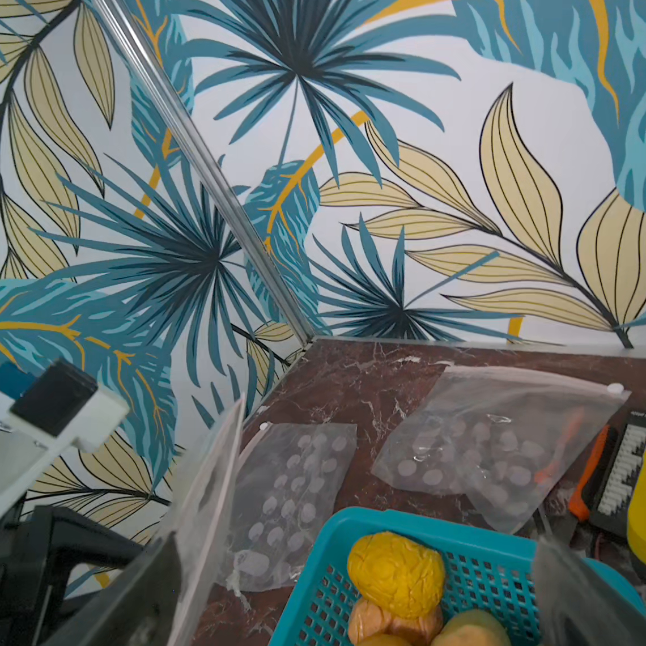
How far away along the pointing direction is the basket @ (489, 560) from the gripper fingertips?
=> About 139 mm
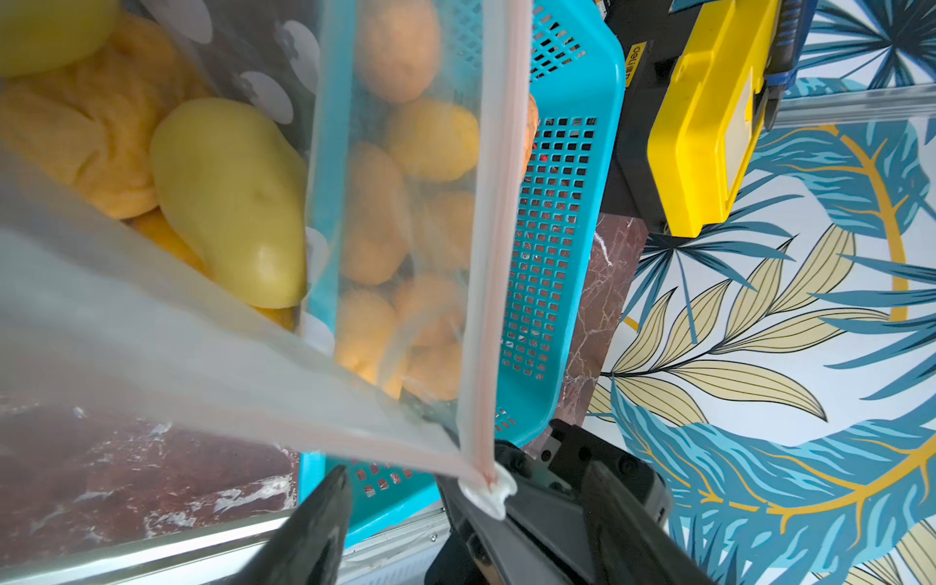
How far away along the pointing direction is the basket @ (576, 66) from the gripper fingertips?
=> About 276 mm
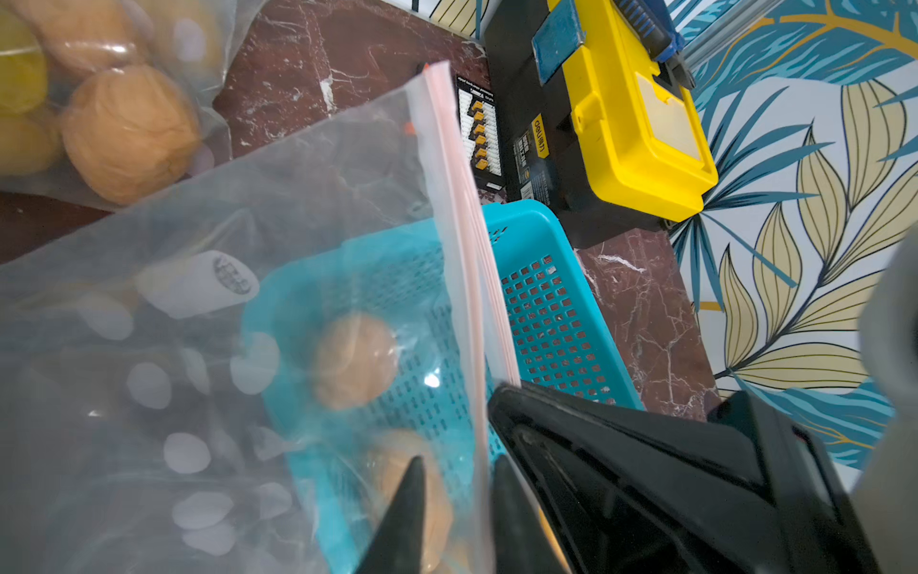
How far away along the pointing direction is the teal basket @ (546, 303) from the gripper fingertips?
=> About 216 mm
